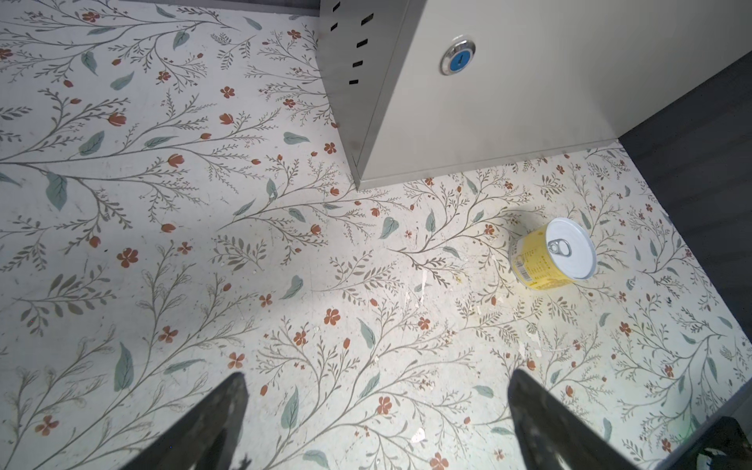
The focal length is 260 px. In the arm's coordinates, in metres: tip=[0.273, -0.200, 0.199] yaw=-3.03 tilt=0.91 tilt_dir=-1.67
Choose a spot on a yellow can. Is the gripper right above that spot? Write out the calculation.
Yellow can: pixel (552, 257)
Where the gripper would land: (324, 371)
Gap right in the picture ≈ 0.247 m
Gap up in the picture ≈ 0.110 m
Picture right, in the arm's axes = (cos(yaw), sin(yaw)) = (cos(-3.03), sin(-3.03)) = (-0.994, -0.111)
Picture up, in the arm's axes = (-sin(yaw), cos(yaw)) = (0.111, -0.994)
Move = gap right · picture right + gap up · picture up = 0.247 · (-0.994, -0.111) + 0.110 · (0.111, -0.994) = (-0.233, -0.137) m
Goal = tip + move = (0.273, -0.200) + (-0.233, -0.137) = (0.040, -0.337) m
Length of the move = √((-0.233)² + (-0.137)²) = 0.270 m
Lined up (within 0.02 m)? 0.270 ≥ 0.02, so no
